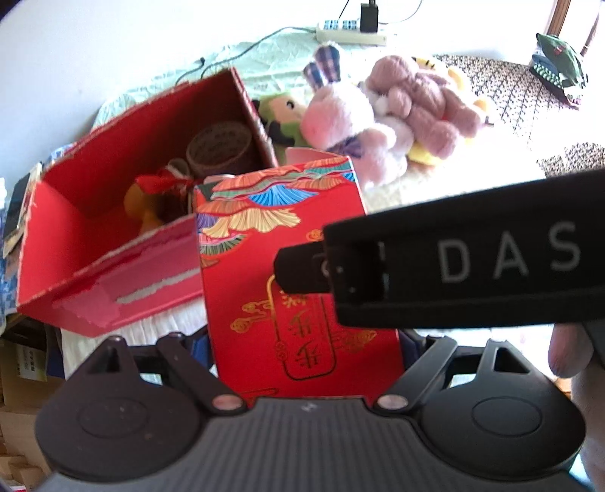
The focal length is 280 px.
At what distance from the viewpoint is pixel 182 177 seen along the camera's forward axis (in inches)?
12.14

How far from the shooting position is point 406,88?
0.291 meters

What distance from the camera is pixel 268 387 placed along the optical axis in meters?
0.105

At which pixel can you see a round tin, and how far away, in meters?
(219, 147), 0.366 meters

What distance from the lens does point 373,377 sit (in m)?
0.106

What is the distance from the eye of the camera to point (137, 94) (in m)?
0.536

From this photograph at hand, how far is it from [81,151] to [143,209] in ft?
0.421

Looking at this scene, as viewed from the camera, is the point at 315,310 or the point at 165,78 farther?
the point at 165,78

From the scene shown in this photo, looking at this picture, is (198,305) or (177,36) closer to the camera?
(198,305)

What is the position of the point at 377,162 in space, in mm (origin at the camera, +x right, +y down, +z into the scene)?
(76, -102, 307)

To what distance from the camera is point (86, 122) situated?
530 mm

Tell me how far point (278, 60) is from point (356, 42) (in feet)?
0.588

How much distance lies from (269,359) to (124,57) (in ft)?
2.487

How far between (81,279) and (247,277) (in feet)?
0.665

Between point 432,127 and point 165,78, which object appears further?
point 165,78

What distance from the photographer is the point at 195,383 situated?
65mm

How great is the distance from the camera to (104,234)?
0.359 m

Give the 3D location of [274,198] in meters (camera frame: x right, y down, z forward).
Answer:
(-0.016, -0.023, 0.121)
